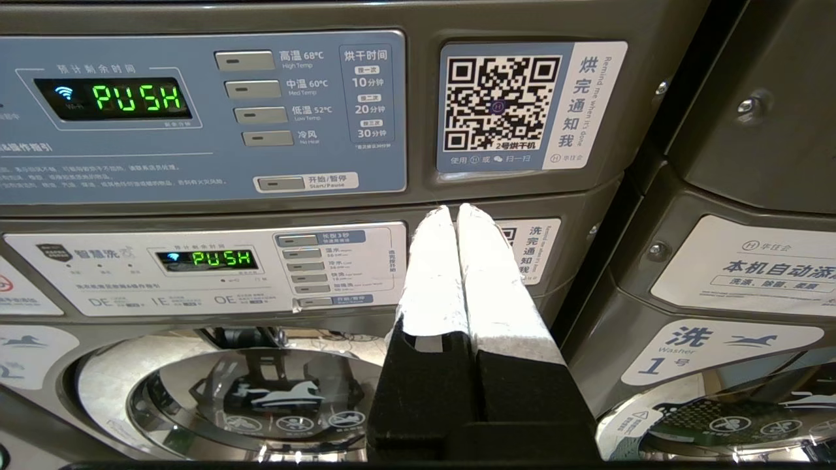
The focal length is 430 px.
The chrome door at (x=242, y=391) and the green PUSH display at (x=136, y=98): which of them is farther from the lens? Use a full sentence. Of the pair the chrome door at (x=242, y=391) and the green PUSH display at (x=136, y=98), the one farther out is the chrome door.
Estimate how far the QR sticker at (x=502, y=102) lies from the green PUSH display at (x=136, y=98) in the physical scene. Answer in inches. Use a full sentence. The distance of the green PUSH display at (x=136, y=98) from the QR sticker at (x=502, y=102) is about 7.6 inches.
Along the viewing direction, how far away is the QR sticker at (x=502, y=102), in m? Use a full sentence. Along the camera's viewing axis, the QR sticker at (x=502, y=102) is 0.240 meters out.
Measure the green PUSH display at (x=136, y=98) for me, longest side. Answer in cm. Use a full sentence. At full length, the green PUSH display at (x=136, y=98) measures close to 6.8 centimeters.
